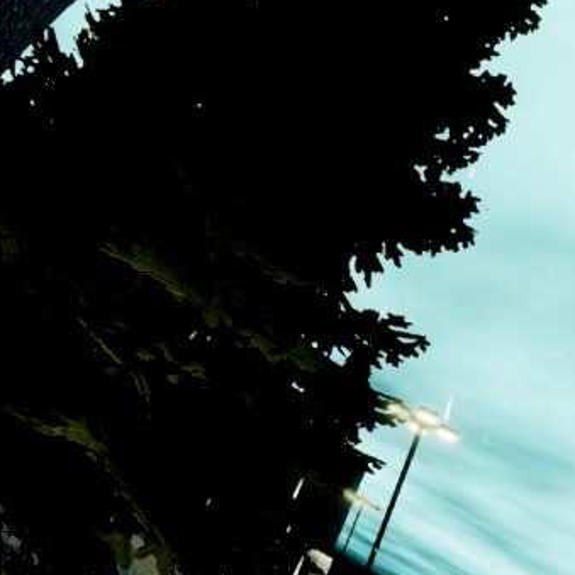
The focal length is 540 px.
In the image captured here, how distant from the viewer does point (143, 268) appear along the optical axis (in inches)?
188

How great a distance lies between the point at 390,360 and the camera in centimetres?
671

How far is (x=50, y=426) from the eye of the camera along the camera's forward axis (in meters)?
4.14

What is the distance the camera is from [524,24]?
33.5ft
